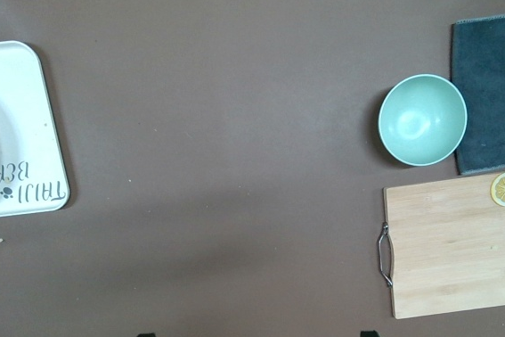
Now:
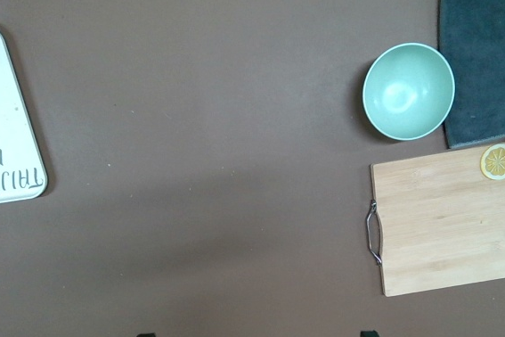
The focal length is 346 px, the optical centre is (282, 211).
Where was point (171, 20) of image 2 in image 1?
[197, 46]
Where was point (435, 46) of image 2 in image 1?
[448, 78]
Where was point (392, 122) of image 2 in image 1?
[405, 148]
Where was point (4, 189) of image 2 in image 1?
[27, 201]
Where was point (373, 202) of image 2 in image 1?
[385, 225]
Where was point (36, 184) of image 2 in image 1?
[58, 196]
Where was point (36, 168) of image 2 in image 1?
[60, 182]
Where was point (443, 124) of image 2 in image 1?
[455, 151]
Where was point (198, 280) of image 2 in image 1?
[210, 296]
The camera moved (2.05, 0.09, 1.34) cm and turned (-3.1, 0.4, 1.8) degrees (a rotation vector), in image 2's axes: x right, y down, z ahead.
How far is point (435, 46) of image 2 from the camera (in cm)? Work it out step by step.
Same point in image 1: (448, 78)
Lens distortion: small
Without the rotation = (448, 78) rotated by (3.1, -0.4, -1.8) degrees = (444, 51)
Disparity in x = 444 − 435 = 9 px, too small to triangulate
Depth ≈ 53.1 cm
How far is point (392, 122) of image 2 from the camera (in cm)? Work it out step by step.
Same point in image 1: (405, 148)
Lens distortion: small
Without the rotation = (405, 148) rotated by (3.1, -0.4, -1.8) degrees = (401, 125)
Disparity in x = 401 − 392 = 9 px, too small to triangulate
Depth ≈ 53.5 cm
